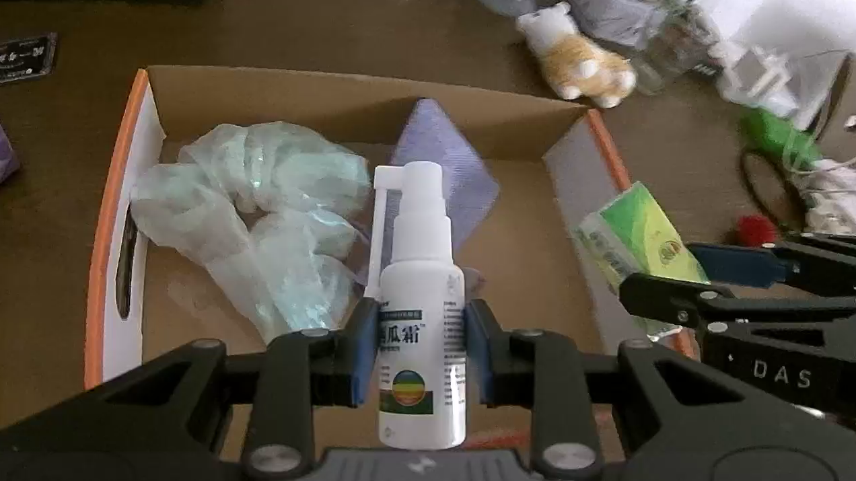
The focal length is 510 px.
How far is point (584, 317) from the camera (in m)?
0.359
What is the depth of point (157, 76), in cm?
28.2
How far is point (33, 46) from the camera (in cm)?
33.3
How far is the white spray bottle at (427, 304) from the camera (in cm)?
15.4
